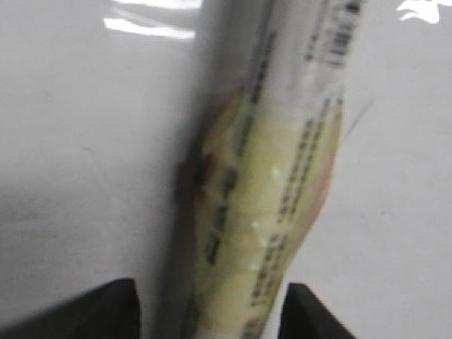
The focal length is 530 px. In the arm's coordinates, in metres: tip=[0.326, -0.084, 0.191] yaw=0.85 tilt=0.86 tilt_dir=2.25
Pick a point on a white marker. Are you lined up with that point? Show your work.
White marker: pixel (270, 223)
Where the gripper would land if lowered straight down: (209, 320)
Offset right in the image ≈ 0.001 m
Offset up in the image ≈ 0.009 m
Image right, in the arm's axes = (cos(yaw), sin(yaw)) = (cos(0.85), sin(0.85)) = (0.660, 0.751)
Image up, in the arm's axes = (-sin(yaw), cos(yaw)) = (-0.751, 0.660)
Move = offset right × image right + offset up × image up = 0.001 × (0.660, 0.751) + 0.009 × (-0.751, 0.660) = (-0.006, 0.007) m
New position = tip + move = (0.326, -0.084) + (-0.006, 0.007) = (0.320, -0.077) m
Distance to move = √((-0.006)² + 0.007²) = 0.009 m
Lined up (within 0.02 m)? 0.009 < 0.02, so yes
